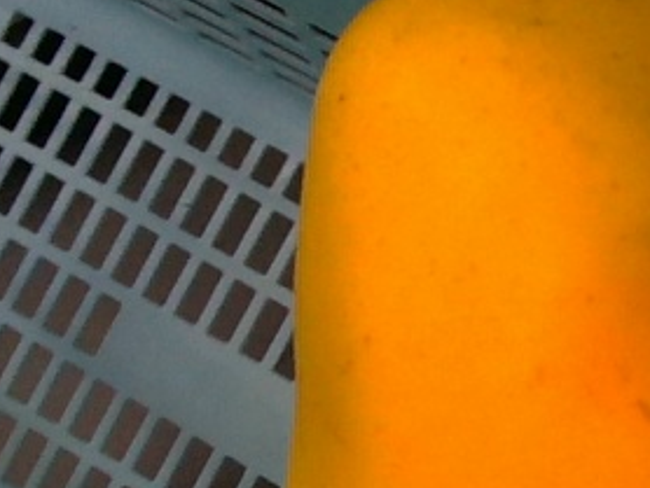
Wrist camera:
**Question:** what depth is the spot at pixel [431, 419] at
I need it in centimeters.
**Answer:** Maybe 6.0 cm.

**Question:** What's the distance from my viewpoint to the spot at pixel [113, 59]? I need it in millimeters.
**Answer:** I'd estimate 353 mm.

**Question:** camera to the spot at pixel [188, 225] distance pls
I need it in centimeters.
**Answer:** 34.9 cm, roughly.

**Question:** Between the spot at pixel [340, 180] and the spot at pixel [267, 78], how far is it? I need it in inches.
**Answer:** About 10.6 in, straight-line.

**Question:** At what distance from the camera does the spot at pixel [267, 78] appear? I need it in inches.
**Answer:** The spot at pixel [267, 78] sits about 13.1 in away.

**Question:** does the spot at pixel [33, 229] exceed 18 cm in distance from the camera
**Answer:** yep

